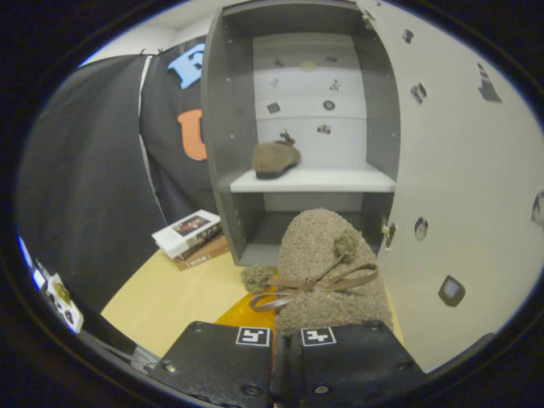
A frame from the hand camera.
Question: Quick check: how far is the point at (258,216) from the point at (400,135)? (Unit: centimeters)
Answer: 48.0

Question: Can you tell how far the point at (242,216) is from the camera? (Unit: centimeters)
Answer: 47.6

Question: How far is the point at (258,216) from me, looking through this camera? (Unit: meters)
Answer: 0.601

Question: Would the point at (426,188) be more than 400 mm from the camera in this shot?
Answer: No.

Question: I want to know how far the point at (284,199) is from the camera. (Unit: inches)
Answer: 26.1

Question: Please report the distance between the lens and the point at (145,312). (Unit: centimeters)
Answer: 34.8

